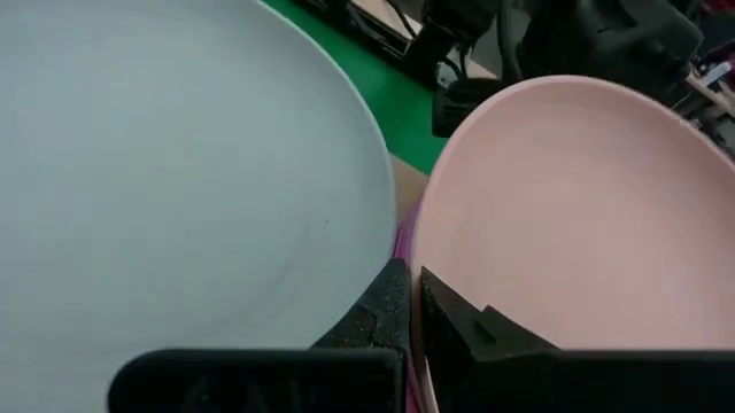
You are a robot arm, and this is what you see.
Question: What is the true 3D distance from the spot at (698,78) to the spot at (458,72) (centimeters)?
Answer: Straight line: 291.0 centimeters.

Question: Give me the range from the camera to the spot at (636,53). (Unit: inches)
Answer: Its depth is about 8.0 inches.

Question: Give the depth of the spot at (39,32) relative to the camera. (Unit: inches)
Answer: Estimated at 6.5 inches.

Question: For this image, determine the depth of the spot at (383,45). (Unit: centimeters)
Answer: It's about 56.3 centimeters away.

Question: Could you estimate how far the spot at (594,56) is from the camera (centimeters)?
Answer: Looks like 20.7 centimeters.

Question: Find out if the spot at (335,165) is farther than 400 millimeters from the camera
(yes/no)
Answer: no

